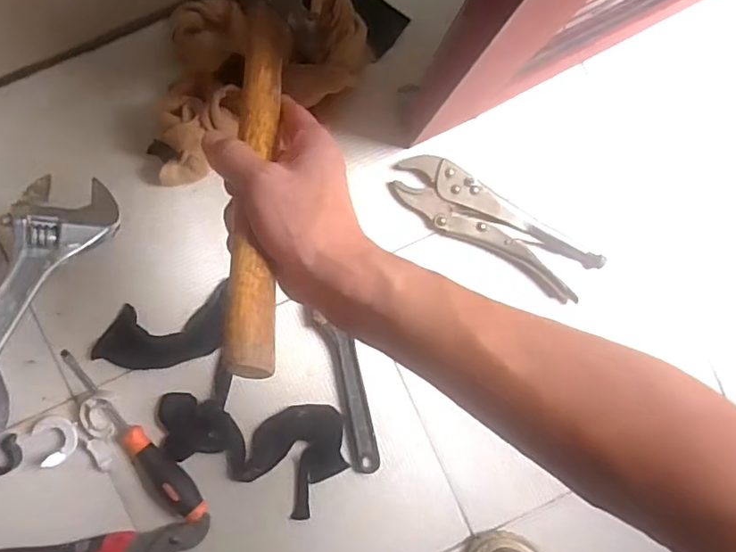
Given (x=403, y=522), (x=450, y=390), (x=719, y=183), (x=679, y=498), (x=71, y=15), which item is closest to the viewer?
(x=679, y=498)

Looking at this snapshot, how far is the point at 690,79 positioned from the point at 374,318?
2.189ft

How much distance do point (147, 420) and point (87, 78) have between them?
338 millimetres

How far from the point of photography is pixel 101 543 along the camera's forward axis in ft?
1.702

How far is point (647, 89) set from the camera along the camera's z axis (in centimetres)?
80.7

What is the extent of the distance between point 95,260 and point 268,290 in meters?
0.298

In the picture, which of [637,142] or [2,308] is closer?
[2,308]

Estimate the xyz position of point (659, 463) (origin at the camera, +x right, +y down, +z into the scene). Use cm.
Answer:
(13.5, 8.8, 27.2)

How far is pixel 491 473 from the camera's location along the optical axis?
58.6 centimetres

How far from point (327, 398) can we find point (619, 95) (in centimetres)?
59.2

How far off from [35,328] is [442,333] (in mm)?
427

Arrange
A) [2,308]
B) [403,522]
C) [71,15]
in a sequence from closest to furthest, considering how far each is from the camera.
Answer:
[2,308], [71,15], [403,522]

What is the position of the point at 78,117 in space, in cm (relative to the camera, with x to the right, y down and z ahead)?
(-28.3, -15.3, 54.7)

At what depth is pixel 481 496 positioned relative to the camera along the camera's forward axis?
58.6 centimetres

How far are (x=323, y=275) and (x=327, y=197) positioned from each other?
0.150ft

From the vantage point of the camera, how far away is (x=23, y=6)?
0.481m

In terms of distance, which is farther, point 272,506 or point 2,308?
point 272,506

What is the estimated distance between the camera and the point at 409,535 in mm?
576

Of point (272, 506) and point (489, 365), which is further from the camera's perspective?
point (272, 506)

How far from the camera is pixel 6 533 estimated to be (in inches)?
20.76

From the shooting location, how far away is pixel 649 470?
273 mm

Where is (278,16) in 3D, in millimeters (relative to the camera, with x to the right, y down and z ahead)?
(-70, -197, 445)

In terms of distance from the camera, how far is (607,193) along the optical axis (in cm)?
87.0
